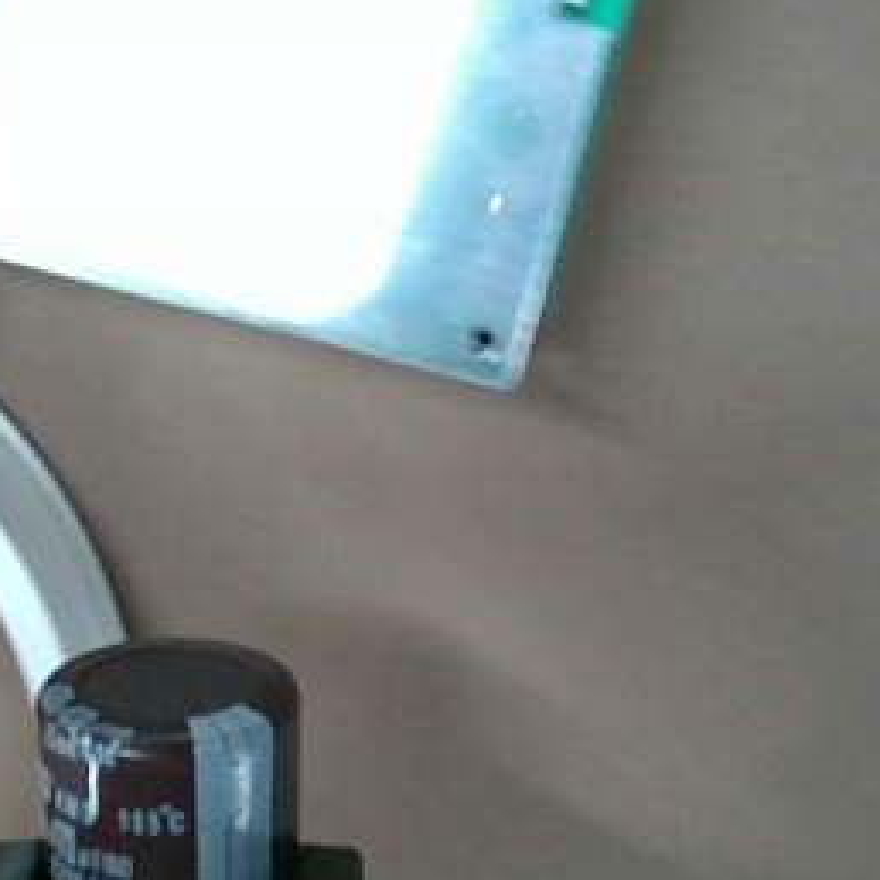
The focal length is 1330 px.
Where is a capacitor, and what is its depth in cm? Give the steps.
Position in the image: (165, 735)
Endpoints: (49, 873), (295, 873)
Span in the image = 295 − 49 = 246 px
Physical span ≈ 2.8 cm
Distance from the camera = focal length × physical span / span in the image = 1330 × 2.8 / 246 = 15.1 cm
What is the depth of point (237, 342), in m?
0.210
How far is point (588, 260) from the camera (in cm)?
19.5
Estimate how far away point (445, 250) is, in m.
0.161
